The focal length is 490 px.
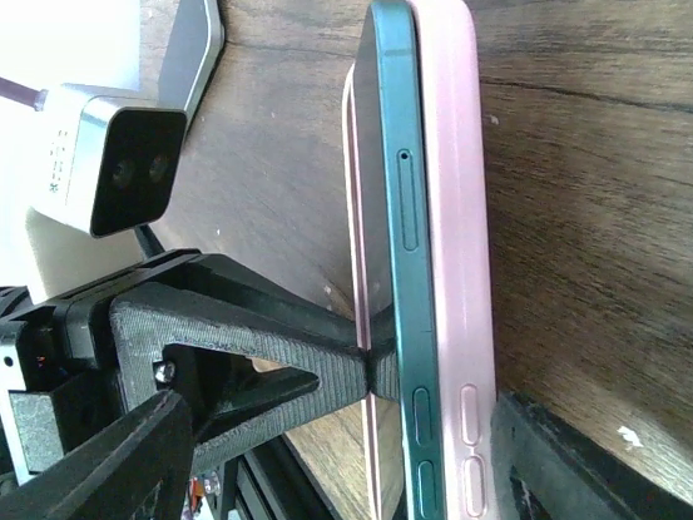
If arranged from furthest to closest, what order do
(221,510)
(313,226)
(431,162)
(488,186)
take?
1. (221,510)
2. (313,226)
3. (488,186)
4. (431,162)

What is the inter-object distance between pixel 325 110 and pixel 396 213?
11.4 centimetres

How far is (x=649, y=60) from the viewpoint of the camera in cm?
9.3

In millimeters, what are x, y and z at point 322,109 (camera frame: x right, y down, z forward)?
(-10, -61, 195)

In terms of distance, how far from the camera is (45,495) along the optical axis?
0.185 feet

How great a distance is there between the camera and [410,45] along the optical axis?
0.091 metres

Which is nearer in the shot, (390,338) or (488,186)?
(390,338)

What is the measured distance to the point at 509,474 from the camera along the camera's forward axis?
87 mm

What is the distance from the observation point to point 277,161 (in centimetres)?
23.4

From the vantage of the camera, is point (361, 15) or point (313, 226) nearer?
point (361, 15)

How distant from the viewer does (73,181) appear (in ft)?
0.457

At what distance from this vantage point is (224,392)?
0.602ft

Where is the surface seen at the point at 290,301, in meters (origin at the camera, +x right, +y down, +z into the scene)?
(-0.020, 0.015, 0.175)

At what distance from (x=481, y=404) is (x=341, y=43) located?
141 millimetres

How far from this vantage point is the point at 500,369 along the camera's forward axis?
13.0cm

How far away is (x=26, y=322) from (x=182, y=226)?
26.5 centimetres

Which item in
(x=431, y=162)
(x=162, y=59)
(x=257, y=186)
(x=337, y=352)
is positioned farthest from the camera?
(x=162, y=59)

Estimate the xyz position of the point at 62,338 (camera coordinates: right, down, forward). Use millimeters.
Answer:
(-84, 23, 142)

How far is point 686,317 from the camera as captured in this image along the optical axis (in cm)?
9.2

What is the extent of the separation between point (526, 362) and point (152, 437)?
0.290 ft

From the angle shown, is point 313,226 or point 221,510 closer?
point 313,226

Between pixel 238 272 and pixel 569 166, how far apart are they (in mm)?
122

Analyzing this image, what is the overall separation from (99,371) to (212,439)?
0.041 m
